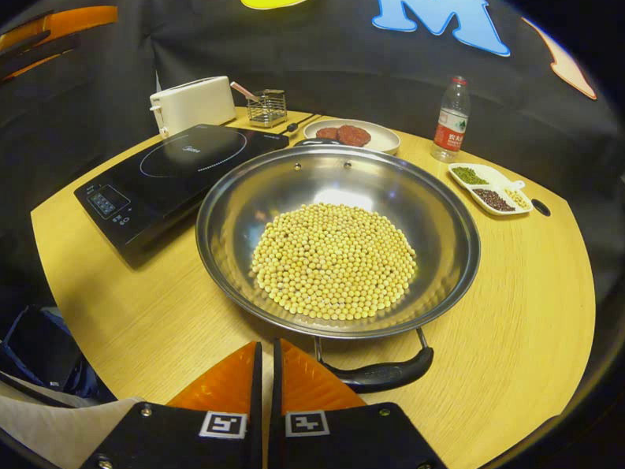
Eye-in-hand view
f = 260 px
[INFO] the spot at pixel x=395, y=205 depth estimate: 29.9 cm.
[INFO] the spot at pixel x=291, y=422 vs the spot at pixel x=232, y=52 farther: The spot at pixel x=232, y=52.
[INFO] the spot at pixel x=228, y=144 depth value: 38.1 cm.
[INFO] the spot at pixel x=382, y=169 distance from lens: 30.4 cm.
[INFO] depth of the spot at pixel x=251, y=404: 7.4 cm.
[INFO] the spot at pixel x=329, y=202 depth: 31.5 cm.
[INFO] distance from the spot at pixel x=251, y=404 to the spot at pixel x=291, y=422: 2.2 cm.
